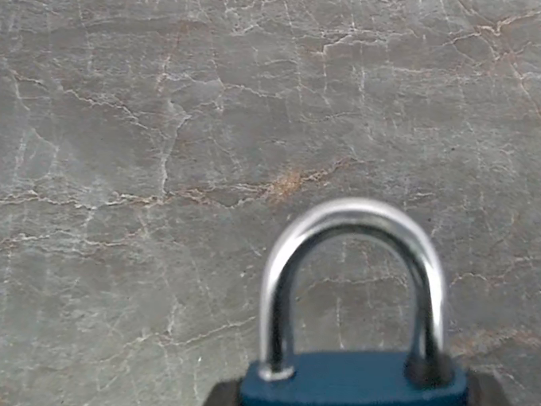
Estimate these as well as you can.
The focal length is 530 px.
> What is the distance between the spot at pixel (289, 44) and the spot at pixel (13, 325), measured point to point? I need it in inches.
7.3
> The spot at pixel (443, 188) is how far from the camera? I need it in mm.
283
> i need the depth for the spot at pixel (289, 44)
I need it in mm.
294
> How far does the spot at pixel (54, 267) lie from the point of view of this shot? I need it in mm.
279
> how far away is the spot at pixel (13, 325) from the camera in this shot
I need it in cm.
27.6
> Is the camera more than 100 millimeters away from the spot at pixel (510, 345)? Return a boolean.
True
